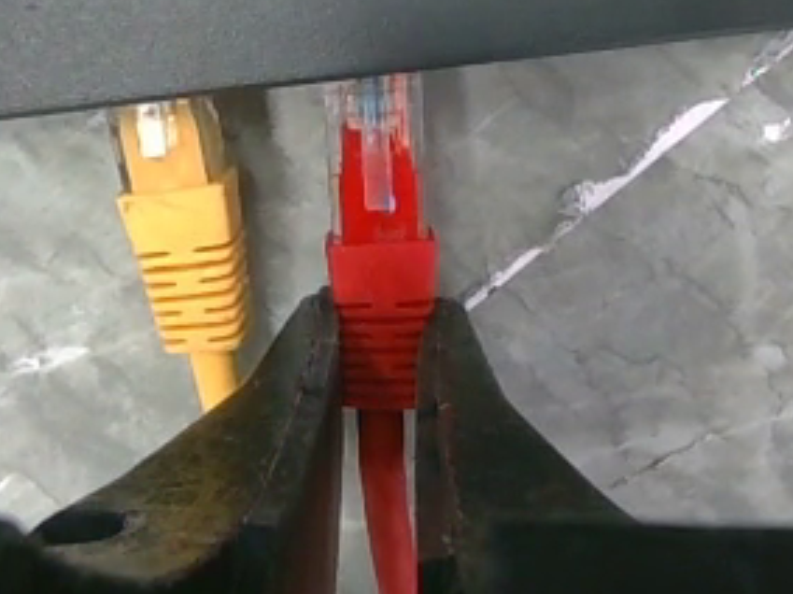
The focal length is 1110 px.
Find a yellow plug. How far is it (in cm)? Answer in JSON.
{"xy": [180, 183], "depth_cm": 13.5}
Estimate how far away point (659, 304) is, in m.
0.151
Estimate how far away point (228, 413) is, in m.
0.101
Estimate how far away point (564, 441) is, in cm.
15.6
